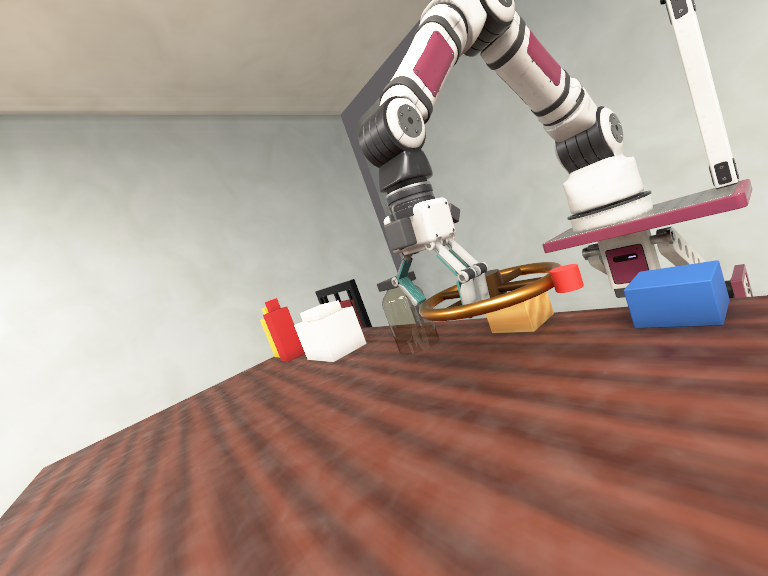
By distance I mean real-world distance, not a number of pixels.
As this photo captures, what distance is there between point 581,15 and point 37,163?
3731 mm

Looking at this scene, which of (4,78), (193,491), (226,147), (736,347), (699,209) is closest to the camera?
(736,347)

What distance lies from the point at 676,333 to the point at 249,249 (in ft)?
9.524

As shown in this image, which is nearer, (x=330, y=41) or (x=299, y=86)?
(x=330, y=41)

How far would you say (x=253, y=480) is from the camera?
1.408 feet

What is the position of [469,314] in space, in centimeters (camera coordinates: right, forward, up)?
(9.6, 35.8, -3.0)

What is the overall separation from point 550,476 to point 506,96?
3.047 meters

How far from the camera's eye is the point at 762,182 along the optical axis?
1.786 metres

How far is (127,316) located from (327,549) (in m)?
2.658

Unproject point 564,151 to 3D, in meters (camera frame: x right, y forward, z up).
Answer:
(0.422, 0.744, 0.319)

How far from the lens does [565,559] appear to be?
20.3 cm

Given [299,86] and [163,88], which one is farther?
[299,86]

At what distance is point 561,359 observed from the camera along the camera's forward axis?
0.449 meters

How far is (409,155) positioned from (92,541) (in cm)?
65.6

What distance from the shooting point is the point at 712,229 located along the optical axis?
1992 millimetres

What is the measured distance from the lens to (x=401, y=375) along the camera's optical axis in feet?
1.987

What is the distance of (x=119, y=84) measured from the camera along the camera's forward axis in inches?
84.00

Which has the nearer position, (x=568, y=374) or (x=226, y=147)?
(x=568, y=374)

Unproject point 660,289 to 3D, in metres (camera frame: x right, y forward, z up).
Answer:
(0.367, 0.422, -0.002)

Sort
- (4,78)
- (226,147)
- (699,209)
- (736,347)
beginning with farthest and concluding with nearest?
(226,147)
(4,78)
(699,209)
(736,347)

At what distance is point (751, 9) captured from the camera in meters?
1.630

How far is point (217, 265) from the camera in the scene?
8.691 ft

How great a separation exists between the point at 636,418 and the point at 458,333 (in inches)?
17.31
